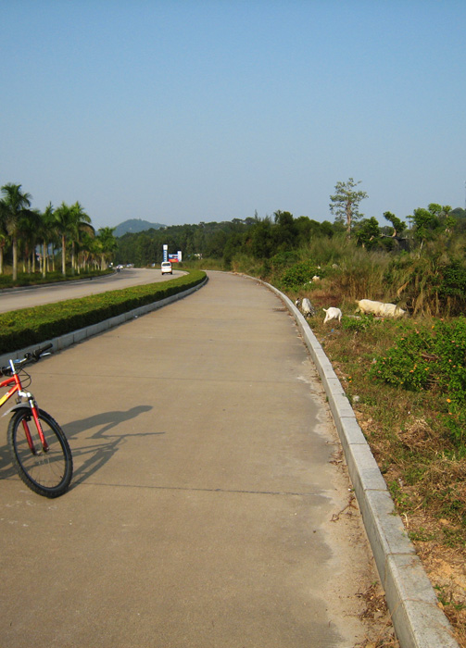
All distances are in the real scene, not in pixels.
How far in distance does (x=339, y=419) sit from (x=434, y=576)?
2.69 metres

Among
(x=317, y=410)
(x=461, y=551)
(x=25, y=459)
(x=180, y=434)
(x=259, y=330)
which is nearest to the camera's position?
(x=461, y=551)

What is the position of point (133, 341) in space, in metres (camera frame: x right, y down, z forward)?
(-1.98, 0.34, 11.81)

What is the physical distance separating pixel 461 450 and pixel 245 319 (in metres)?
12.0

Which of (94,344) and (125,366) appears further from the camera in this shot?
(94,344)

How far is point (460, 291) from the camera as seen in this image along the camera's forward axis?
42.8 ft

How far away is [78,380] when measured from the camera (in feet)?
26.5

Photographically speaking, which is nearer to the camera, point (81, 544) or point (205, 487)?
point (81, 544)

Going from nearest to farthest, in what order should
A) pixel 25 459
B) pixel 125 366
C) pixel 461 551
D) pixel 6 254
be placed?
pixel 461 551, pixel 25 459, pixel 125 366, pixel 6 254

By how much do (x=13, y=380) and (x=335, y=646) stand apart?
288 cm

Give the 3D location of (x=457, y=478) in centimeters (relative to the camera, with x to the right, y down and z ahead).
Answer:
(151, 104, 397)

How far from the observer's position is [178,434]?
19.0 ft

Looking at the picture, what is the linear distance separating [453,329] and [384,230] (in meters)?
51.7

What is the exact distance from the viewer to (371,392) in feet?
22.2

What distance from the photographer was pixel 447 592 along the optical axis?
287cm

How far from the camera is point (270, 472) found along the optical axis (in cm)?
486

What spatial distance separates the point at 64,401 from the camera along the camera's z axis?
6906mm

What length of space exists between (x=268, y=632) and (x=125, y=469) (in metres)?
2.33

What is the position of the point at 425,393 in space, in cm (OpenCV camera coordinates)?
(211, 77, 648)

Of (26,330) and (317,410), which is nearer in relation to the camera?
(317,410)

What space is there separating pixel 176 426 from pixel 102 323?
7537mm

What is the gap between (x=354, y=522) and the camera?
4.00 m

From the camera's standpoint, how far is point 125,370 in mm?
8766
